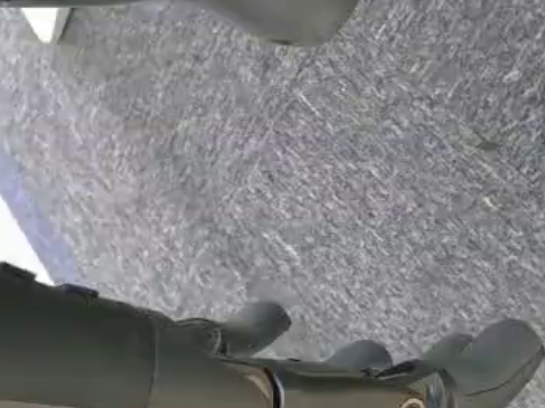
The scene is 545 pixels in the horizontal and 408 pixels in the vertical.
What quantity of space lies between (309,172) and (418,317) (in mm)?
225

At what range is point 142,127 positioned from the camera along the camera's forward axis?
107.9 cm

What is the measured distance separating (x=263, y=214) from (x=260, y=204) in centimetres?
1.6

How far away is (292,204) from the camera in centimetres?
88.7

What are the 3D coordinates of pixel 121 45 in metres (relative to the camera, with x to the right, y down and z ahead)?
(-0.230, -0.247, 1.072)

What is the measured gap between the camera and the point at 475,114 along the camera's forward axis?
0.677m

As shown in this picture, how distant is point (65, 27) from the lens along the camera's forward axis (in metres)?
1.164

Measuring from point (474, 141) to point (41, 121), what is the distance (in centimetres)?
87.4

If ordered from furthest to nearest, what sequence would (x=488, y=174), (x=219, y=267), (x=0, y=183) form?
(x=0, y=183) → (x=219, y=267) → (x=488, y=174)

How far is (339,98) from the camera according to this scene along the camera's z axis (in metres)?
0.799

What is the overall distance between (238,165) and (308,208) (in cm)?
13.2

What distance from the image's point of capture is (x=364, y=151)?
2.586 ft

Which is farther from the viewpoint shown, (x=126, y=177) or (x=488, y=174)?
(x=126, y=177)

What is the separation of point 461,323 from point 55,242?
2.849 feet

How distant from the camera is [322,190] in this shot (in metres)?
0.847

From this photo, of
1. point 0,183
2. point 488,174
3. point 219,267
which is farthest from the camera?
point 0,183

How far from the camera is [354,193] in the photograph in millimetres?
812

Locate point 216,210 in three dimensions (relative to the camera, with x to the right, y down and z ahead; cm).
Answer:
(-7.7, 0.8, 99.6)

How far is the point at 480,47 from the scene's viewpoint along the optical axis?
65.8 centimetres

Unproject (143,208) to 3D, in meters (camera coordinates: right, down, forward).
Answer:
(-0.203, 0.006, 1.120)

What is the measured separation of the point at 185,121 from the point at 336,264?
0.322 meters

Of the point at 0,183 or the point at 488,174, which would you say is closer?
the point at 488,174

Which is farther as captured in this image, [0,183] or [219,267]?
[0,183]
